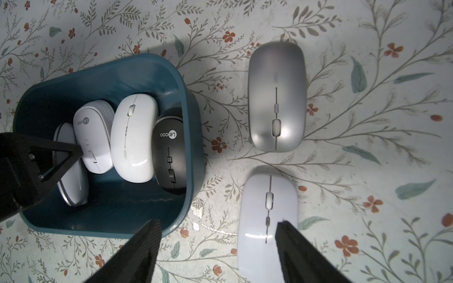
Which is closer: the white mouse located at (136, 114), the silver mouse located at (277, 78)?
the silver mouse
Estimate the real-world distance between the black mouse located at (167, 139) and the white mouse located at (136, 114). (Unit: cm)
about 5.6 centimeters
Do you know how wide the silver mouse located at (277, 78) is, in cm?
about 5.5 centimeters
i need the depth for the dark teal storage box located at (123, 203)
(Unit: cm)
about 22.3 centimeters
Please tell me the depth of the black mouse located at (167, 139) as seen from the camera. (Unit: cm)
about 17.7 centimeters
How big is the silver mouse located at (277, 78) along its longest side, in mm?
about 108 millimeters
